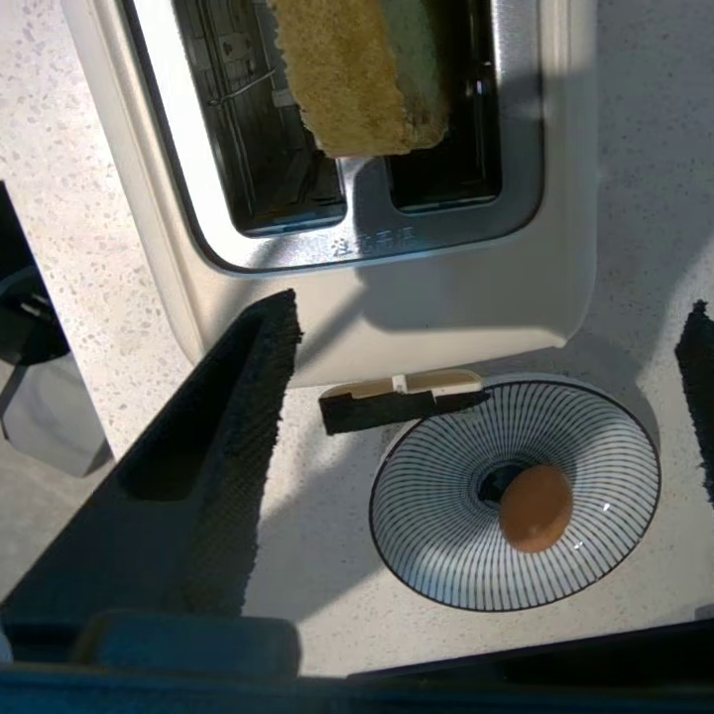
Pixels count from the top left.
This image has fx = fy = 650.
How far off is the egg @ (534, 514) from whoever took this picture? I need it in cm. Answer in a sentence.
From the viewpoint of this photo, the egg @ (534, 514) is 38.1 cm away.
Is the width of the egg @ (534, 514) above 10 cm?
no
